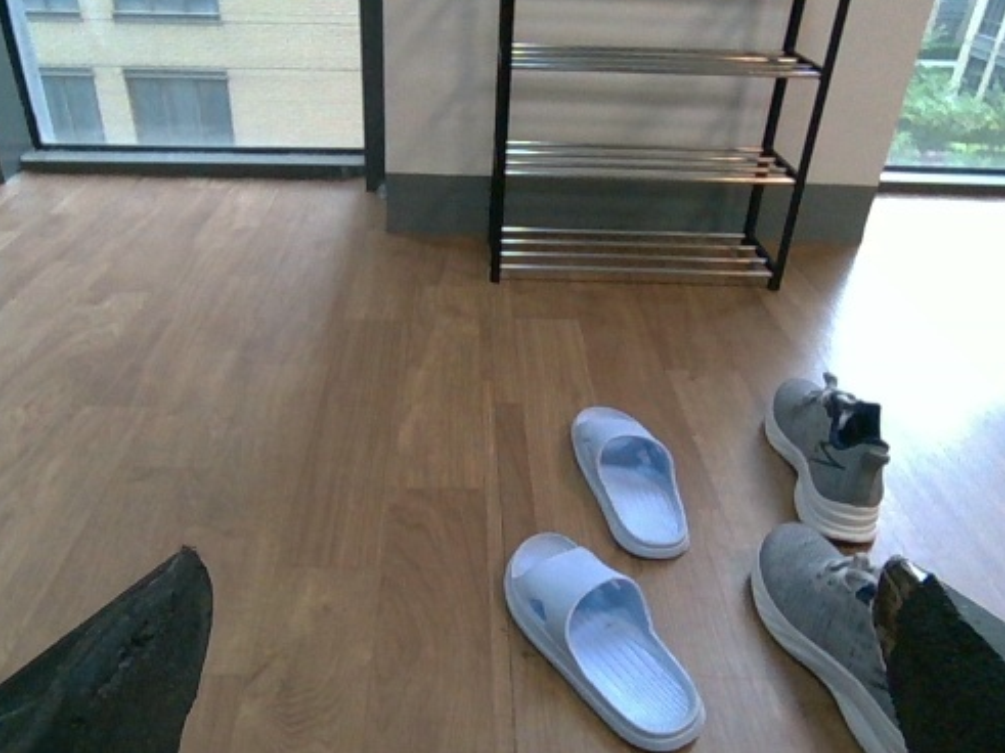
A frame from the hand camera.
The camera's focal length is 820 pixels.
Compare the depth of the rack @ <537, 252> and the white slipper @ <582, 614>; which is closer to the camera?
The white slipper is closer.
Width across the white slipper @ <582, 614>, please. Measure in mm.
Best guess: 97 millimeters.
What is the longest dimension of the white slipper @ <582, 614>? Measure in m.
That's around 0.223 meters.
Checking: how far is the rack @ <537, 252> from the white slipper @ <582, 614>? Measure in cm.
Best guess: 90.3 centimeters.
